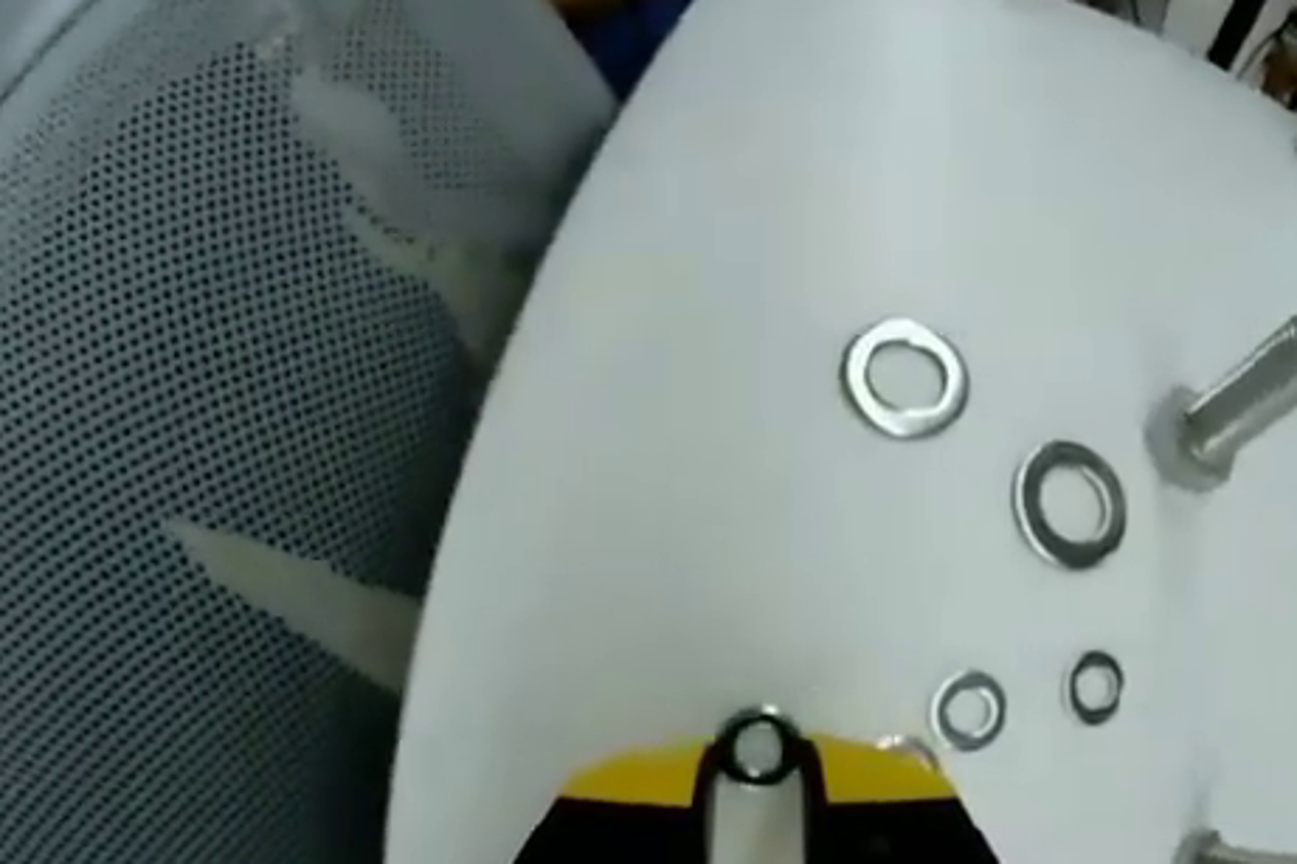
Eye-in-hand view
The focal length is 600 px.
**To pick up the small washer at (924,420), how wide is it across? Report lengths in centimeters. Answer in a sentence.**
Width-wise, the small washer at (924,420) comes in at 3.4 cm.

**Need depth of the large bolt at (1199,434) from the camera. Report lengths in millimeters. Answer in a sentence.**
The large bolt at (1199,434) lies at roughly 130 mm from the camera.

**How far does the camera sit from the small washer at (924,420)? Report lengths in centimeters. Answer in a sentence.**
From the lens, the small washer at (924,420) is about 15.1 cm away.

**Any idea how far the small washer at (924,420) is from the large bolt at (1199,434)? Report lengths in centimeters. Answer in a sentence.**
Going straight from the small washer at (924,420) to the large bolt at (1199,434) covers 8.3 cm.

